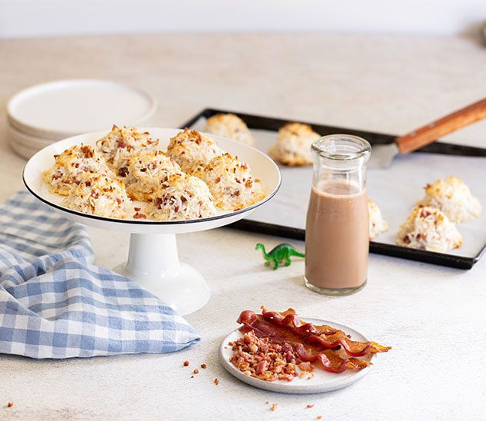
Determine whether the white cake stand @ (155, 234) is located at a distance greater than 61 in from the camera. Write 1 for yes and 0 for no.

0

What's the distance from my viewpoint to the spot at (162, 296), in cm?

115.3 cm

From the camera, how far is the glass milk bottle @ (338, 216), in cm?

114.6 cm

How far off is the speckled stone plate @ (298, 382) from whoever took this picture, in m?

1.033 m

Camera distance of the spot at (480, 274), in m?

1.230 m

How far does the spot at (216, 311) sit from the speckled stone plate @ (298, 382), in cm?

15.1 cm

